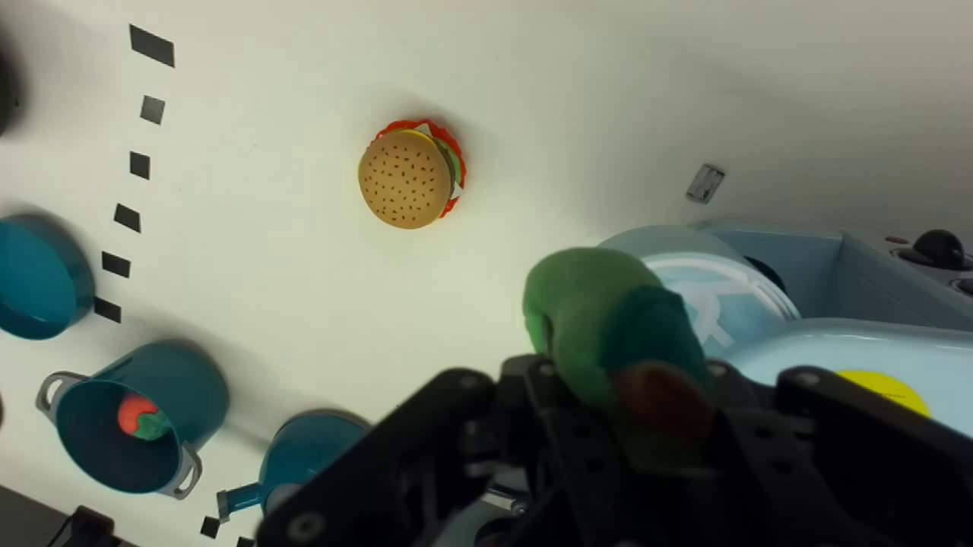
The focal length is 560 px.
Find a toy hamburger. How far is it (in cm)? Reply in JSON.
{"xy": [410, 168], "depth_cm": 37.6}
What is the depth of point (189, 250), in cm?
48.5
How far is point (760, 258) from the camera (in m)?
0.384
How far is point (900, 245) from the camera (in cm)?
35.0
